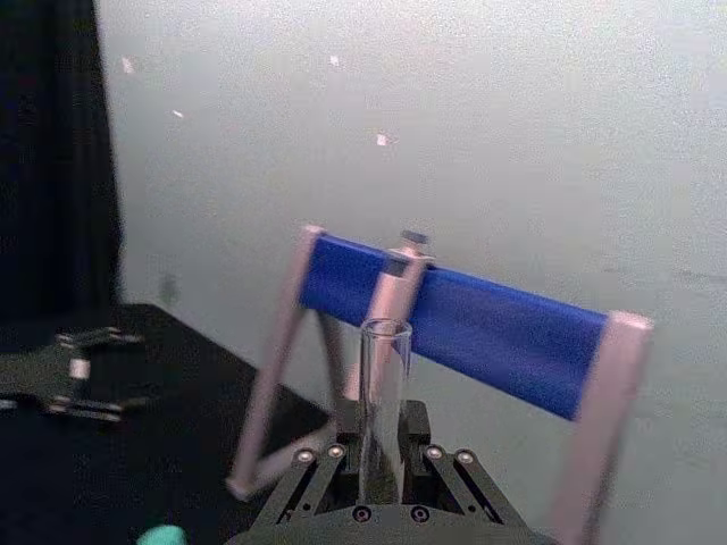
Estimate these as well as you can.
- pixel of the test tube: 385,402
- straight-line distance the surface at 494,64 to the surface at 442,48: 5.9 centimetres.
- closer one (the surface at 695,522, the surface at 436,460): The surface at 436,460.
